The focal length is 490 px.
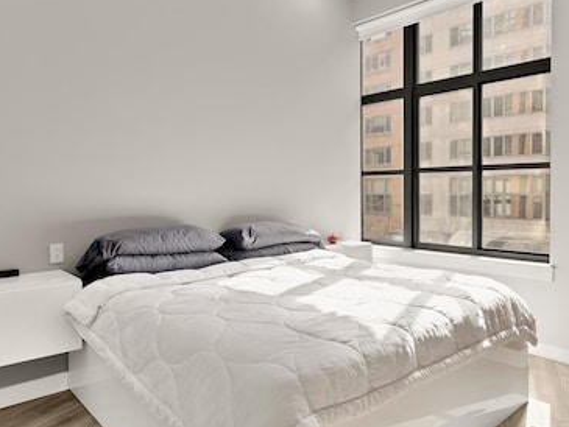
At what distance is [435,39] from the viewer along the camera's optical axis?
3.86m

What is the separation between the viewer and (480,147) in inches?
140

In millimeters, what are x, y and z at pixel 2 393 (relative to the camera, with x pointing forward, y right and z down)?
(2578, -1434, 916)

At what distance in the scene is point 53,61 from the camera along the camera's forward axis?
2.72 m

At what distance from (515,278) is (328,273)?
151cm

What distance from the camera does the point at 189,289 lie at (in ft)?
7.47

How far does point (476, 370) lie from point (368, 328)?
2.12 feet

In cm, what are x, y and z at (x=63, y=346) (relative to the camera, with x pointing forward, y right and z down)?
(242, -106, 64)

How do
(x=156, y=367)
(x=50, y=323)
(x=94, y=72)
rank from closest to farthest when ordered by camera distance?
(x=156, y=367), (x=50, y=323), (x=94, y=72)

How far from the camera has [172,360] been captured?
1634 millimetres

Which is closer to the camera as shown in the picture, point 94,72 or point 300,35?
point 94,72

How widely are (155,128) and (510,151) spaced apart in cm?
247

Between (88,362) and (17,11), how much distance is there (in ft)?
6.07

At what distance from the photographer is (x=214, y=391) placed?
4.65ft

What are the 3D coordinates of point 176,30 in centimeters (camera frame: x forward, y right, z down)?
(319, -70, -120)

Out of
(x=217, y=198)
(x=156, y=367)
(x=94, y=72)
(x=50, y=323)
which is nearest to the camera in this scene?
(x=156, y=367)

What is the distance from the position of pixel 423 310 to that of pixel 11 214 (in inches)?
83.6

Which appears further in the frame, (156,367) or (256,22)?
(256,22)

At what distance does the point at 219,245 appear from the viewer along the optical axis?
298 cm

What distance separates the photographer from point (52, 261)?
2735mm

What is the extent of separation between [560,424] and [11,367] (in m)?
2.71

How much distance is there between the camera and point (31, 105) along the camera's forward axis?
8.72ft

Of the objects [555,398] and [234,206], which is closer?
[555,398]
